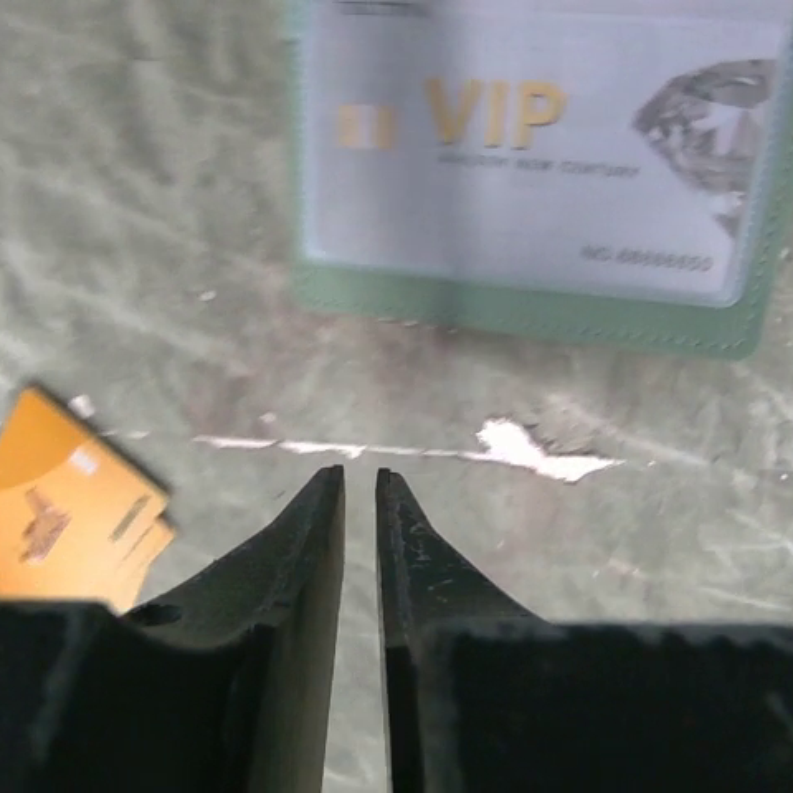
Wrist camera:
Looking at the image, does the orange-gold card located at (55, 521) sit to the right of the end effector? No.
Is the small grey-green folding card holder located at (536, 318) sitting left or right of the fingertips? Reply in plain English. Right!
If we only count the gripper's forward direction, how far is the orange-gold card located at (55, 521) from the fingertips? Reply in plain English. 3.5 cm forward.
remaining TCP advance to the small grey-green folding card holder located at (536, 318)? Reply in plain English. Looks like 3.8 cm.
